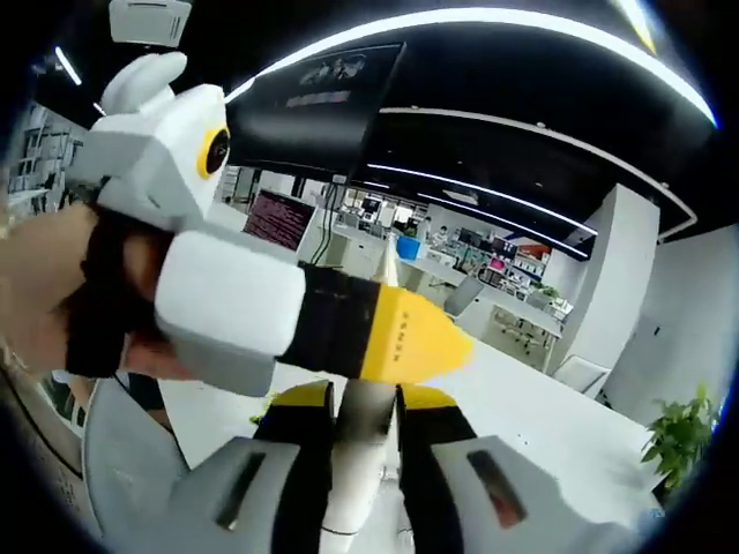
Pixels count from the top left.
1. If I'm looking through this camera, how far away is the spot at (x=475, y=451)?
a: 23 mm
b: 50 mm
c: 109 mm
b
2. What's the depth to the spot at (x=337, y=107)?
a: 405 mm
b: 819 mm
a
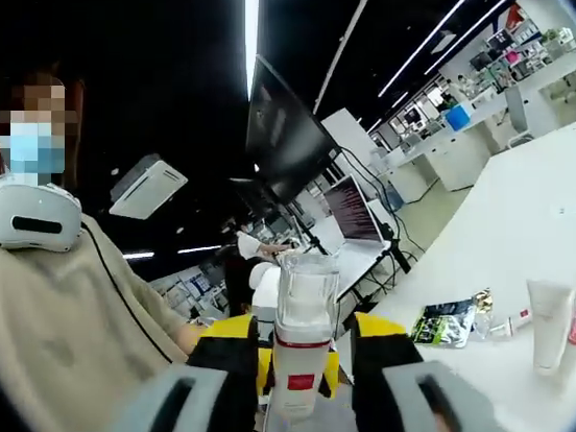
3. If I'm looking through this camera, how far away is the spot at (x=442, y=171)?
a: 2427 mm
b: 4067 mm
a
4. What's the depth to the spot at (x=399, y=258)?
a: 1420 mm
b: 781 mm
b
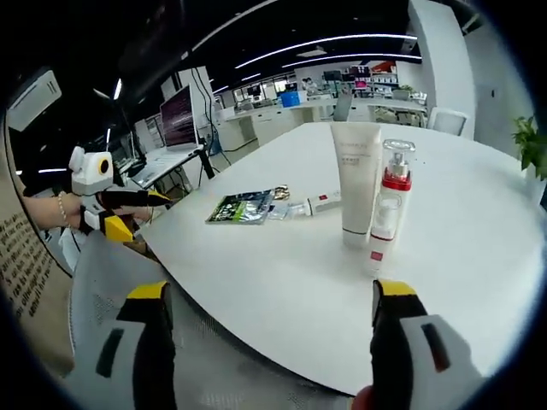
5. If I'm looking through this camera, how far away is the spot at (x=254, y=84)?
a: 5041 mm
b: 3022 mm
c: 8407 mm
a
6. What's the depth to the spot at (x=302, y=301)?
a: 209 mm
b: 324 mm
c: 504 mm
a
